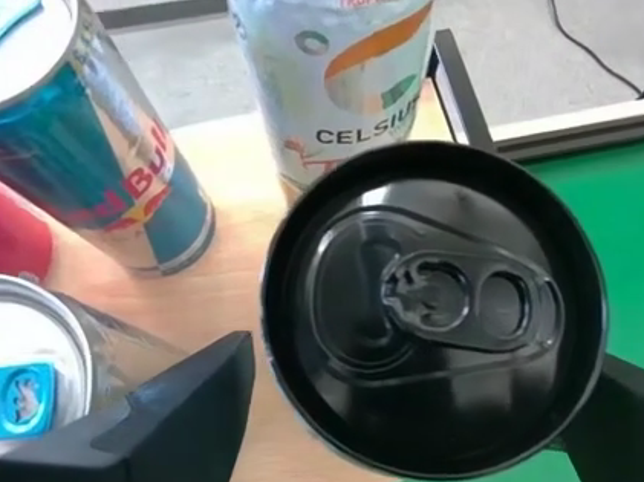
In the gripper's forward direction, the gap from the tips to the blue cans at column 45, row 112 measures 30 mm.
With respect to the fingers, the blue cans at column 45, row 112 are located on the left.
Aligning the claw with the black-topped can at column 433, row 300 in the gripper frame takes 4 mm right and 20 mm up.
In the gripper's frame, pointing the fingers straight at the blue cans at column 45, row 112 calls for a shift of 86 mm left and 50 mm up.
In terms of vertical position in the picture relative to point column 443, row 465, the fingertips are further up.
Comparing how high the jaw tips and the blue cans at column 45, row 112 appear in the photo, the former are lower.
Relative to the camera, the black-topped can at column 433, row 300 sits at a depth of 87 mm.
